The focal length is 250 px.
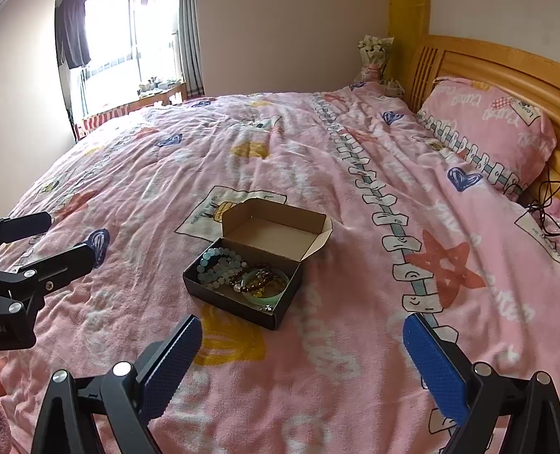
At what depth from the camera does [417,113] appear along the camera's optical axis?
98.9 cm

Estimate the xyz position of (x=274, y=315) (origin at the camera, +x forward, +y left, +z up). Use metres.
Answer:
(0.298, 0.008, -0.108)

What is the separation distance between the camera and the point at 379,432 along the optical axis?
0.193 m

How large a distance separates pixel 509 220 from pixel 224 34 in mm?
2151

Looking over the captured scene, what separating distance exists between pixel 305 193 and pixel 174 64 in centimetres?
269.5

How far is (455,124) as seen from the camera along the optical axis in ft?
2.420

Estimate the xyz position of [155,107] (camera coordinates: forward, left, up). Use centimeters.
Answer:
(133.1, 79.0, 76.1)

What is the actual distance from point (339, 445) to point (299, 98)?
1.382 m

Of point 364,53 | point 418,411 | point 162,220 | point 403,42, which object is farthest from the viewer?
point 364,53

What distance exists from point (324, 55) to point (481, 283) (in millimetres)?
1901

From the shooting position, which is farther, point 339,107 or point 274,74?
point 274,74

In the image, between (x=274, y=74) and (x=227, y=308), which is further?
(x=274, y=74)

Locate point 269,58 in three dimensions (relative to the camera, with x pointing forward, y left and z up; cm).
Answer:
(166.6, 10.4, 132.1)

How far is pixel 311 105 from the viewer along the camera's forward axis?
1.117 metres

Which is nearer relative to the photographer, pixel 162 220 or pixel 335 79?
pixel 162 220

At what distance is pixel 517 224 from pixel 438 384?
1.578 feet

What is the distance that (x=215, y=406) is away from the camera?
239 mm

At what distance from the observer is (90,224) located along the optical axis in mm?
511

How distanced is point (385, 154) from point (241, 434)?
2.510 feet

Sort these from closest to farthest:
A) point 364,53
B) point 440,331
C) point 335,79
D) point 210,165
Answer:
point 440,331 → point 210,165 → point 364,53 → point 335,79

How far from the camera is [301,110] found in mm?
1055

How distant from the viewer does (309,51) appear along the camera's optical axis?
1595 millimetres

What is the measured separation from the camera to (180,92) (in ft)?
6.984
